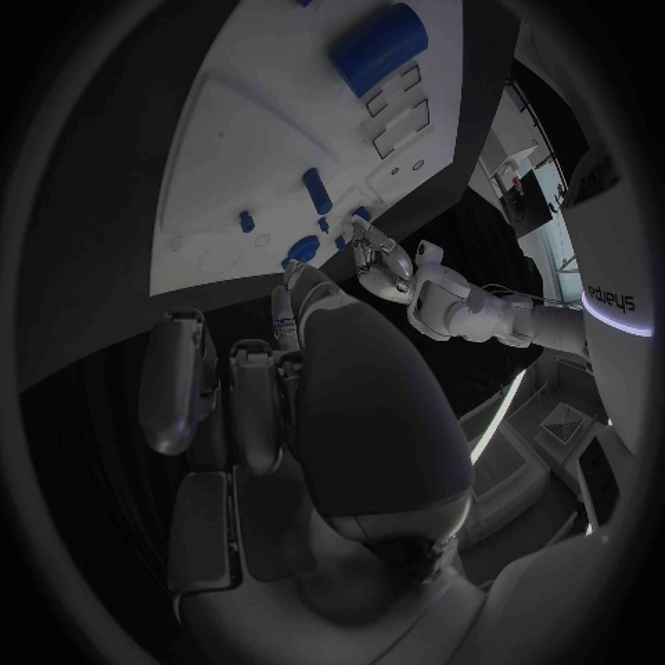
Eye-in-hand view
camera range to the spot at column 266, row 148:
111 mm
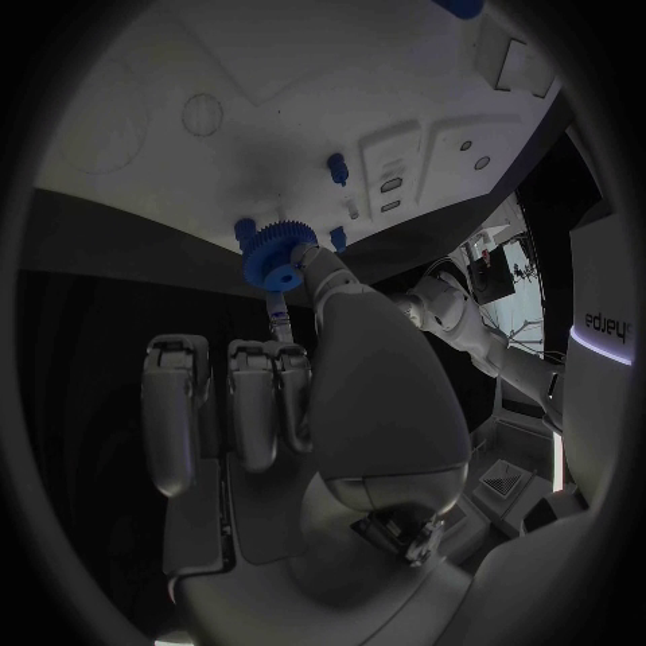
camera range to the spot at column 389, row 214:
209 mm
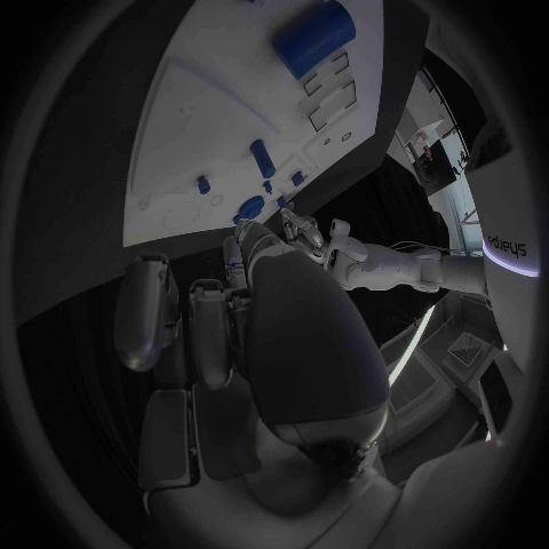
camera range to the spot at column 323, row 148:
237 mm
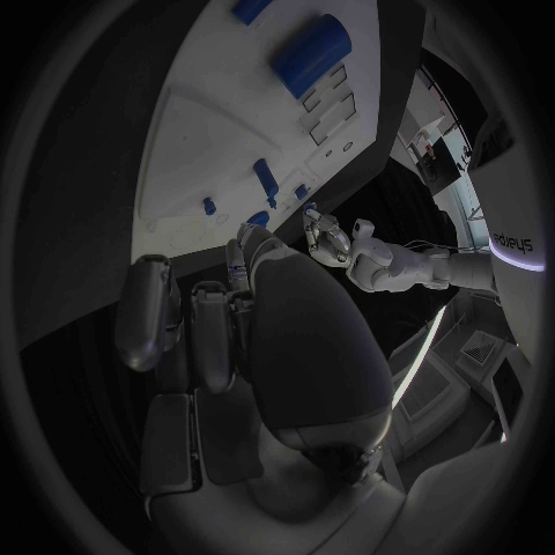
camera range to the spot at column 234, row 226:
302 mm
